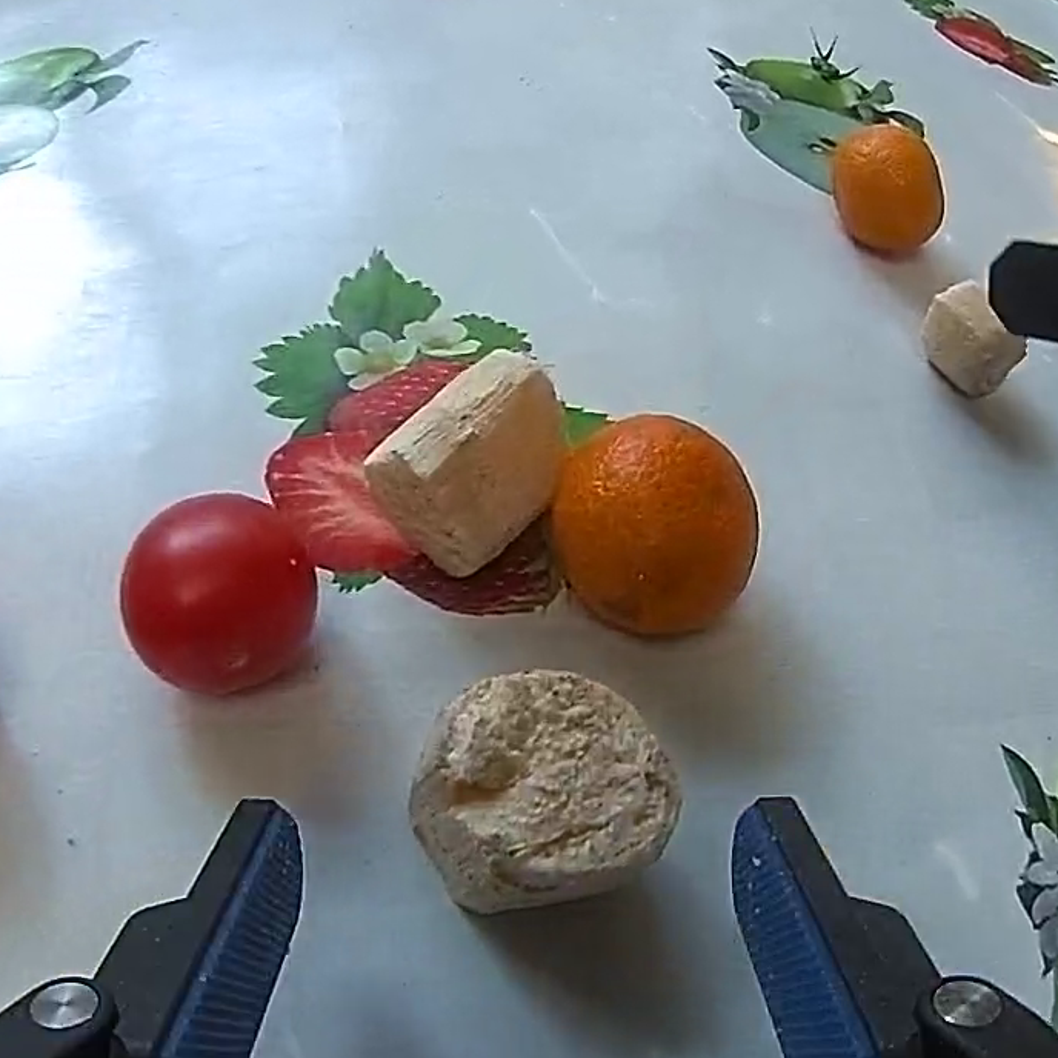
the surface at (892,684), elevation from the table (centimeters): 0
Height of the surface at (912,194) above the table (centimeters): 2
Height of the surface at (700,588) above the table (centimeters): 2
